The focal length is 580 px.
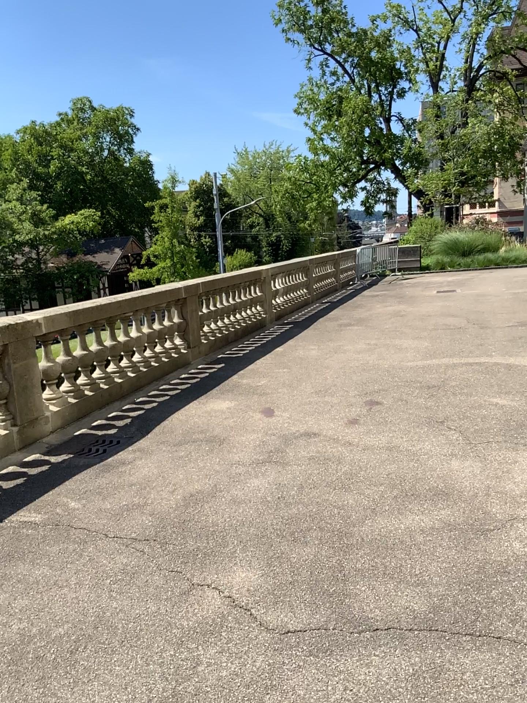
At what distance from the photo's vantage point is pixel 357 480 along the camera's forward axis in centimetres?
362

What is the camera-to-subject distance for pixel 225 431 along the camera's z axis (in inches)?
194

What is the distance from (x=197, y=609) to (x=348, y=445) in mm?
2003

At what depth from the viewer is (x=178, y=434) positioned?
500cm

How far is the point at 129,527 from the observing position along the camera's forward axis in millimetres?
3283

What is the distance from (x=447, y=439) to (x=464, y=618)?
6.17ft

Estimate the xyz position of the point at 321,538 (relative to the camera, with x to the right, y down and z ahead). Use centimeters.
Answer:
(30, 100, 299)

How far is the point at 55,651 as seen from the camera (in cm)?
233

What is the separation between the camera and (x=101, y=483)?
4.00 m

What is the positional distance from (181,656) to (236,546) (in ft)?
2.61

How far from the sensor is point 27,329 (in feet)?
16.2

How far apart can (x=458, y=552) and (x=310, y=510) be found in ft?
2.80

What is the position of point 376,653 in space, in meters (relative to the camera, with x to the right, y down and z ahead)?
(0.42, 1.14, 2.16)

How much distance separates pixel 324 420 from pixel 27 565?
2.60 metres

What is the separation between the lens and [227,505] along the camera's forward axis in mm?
3471

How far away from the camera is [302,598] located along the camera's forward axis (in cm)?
252

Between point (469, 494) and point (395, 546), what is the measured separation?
675 millimetres

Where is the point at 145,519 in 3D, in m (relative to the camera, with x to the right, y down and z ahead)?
(-0.67, 1.01, 3.37)
